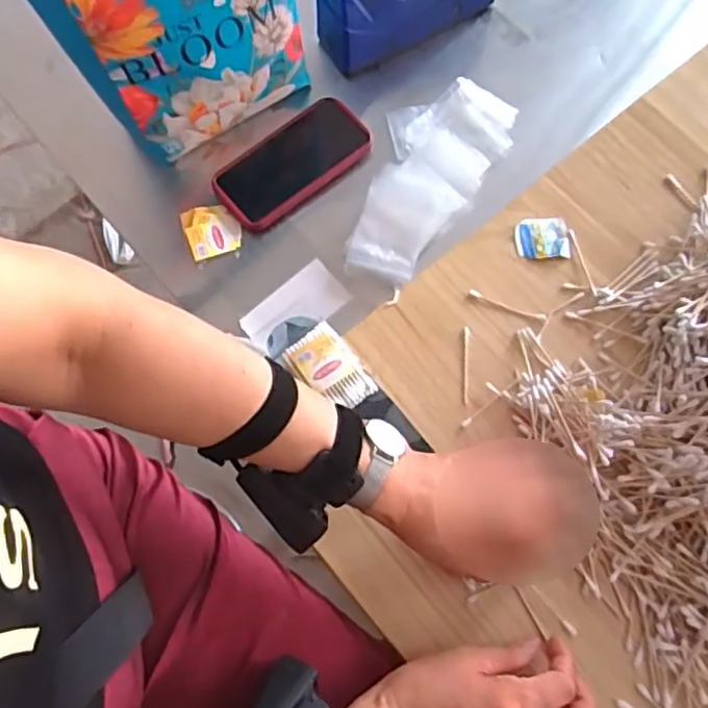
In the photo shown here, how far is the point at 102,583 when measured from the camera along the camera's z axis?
40.5 cm

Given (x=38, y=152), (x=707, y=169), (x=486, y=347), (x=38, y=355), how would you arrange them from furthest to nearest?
(x=38, y=152)
(x=707, y=169)
(x=486, y=347)
(x=38, y=355)

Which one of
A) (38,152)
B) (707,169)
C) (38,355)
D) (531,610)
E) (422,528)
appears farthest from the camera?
(38,152)

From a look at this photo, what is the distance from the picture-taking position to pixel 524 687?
0.424m

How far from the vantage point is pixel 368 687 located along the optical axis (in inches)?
17.32

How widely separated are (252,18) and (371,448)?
0.442m

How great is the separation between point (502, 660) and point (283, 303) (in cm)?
37.8

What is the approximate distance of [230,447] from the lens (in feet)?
1.342

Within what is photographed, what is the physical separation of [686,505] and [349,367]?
0.283 meters

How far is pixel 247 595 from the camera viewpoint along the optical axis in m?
0.473

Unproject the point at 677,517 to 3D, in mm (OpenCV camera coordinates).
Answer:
(249, 126, 500)

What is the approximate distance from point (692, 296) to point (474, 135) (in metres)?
0.289

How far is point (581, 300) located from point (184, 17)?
1.435 feet

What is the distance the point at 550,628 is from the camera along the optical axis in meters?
0.494

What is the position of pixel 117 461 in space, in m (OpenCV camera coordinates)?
(-0.186, 0.085, 0.510)

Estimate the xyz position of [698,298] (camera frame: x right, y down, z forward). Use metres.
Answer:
(0.285, -0.046, 0.538)

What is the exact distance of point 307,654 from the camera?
1.488 ft

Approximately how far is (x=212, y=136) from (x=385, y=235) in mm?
235

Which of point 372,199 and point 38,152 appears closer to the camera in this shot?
point 372,199

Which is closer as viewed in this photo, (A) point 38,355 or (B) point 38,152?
(A) point 38,355

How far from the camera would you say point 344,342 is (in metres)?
0.571

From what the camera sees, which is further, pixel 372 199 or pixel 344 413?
pixel 372 199

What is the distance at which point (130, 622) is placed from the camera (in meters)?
0.396
